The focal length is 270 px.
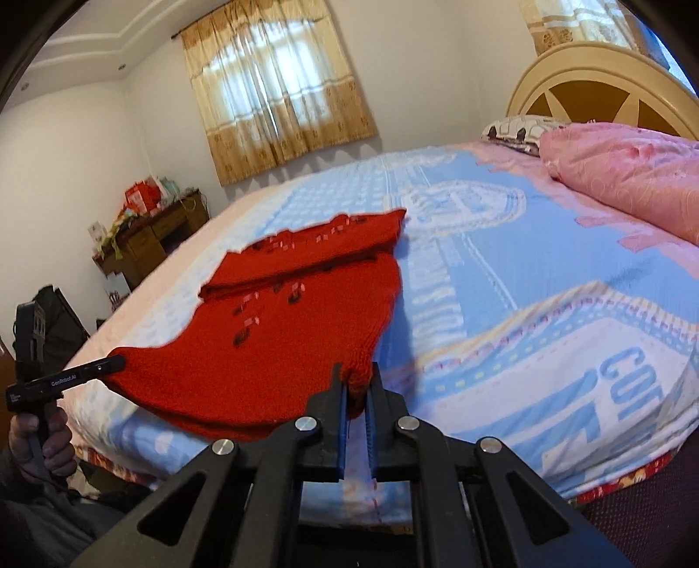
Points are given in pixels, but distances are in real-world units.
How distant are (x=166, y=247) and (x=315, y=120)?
1705 millimetres

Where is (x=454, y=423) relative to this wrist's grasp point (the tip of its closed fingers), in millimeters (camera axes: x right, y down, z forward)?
(60, 37, 11)

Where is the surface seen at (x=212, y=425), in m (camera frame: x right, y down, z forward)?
(-0.119, 0.107, 0.189)

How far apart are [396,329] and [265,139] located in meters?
2.381

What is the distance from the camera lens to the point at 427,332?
21.6 centimetres

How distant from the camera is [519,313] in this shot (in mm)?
182

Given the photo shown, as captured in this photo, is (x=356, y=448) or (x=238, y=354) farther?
(x=238, y=354)

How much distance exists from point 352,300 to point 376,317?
59mm

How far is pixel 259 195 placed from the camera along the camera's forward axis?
4.260 feet

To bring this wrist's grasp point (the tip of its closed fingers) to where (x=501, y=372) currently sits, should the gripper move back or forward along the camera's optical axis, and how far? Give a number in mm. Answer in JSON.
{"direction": "forward", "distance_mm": 25}

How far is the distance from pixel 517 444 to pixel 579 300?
139 millimetres

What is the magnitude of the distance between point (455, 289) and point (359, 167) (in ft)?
3.629

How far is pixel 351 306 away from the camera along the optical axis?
0.290 m

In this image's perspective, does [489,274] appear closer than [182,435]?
No

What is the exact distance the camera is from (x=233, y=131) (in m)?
1.900

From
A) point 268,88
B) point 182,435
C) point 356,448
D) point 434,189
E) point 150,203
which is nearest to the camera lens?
point 356,448

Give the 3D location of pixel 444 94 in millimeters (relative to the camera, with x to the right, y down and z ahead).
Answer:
(771, -1723, 1646)

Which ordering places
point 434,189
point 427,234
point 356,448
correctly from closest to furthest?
point 356,448 → point 427,234 → point 434,189

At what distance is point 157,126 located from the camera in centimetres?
179.8

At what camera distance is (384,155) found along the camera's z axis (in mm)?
1338

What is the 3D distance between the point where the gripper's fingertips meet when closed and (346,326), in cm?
13.2

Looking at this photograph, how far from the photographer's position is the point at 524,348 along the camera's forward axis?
161 mm

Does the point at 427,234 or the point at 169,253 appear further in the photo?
the point at 169,253

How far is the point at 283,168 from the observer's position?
2.179m

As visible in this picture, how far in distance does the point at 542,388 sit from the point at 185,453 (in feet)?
0.910

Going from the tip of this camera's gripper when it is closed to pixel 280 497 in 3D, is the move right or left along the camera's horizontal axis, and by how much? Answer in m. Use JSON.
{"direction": "left", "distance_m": 0.018}

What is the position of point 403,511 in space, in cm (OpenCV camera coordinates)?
(3.1, 12.6, 12.2)
